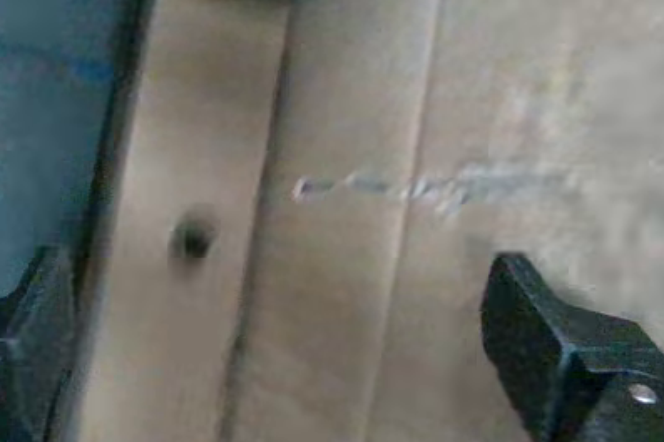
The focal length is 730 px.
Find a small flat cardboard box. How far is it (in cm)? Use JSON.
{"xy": [179, 313], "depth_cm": 27.0}
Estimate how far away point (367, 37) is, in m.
0.223
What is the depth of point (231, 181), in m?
0.269
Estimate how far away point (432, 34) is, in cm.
19.7
